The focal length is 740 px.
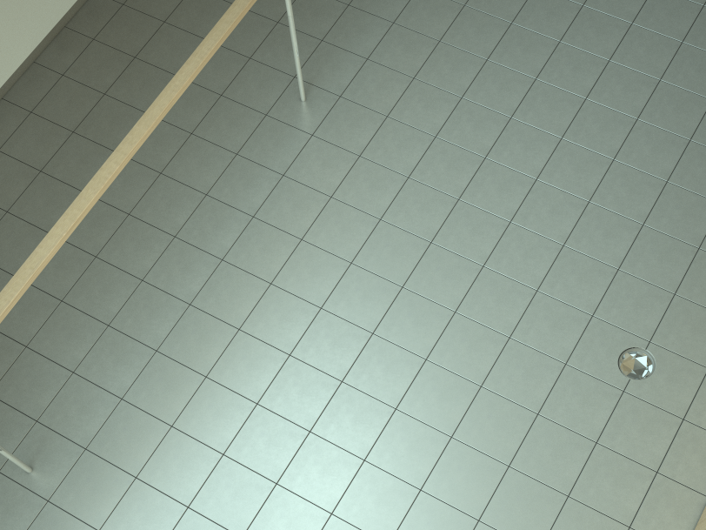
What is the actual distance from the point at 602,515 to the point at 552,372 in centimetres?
79

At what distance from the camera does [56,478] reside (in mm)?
3658

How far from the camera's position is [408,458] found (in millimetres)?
3603

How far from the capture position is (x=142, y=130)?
3711 mm

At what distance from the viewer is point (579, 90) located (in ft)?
16.0

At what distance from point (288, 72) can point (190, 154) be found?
0.81m

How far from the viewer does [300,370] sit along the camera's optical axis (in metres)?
3.93

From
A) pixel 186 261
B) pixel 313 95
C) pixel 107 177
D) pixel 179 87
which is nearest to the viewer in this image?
pixel 107 177

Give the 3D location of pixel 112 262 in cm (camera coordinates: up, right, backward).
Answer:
(0, -135, -440)

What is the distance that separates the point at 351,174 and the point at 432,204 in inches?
20.0

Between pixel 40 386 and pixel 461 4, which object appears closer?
pixel 40 386

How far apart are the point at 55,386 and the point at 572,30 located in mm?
3713

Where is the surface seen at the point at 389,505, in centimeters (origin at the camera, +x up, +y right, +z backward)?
(-113, 17, -346)

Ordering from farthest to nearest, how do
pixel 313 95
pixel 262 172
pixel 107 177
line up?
pixel 313 95 → pixel 262 172 → pixel 107 177

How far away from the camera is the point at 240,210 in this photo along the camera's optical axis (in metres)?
4.54

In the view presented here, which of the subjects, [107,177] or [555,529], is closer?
[555,529]

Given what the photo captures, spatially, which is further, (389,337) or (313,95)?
(313,95)

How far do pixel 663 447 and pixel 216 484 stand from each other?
7.36 feet

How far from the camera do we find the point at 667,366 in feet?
12.5

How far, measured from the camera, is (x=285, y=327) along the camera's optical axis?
4.08m

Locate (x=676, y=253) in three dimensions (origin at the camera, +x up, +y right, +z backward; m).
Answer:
(0.06, 1.75, -4.19)

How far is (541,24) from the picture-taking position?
17.0 feet

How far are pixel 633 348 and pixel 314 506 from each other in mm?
1845
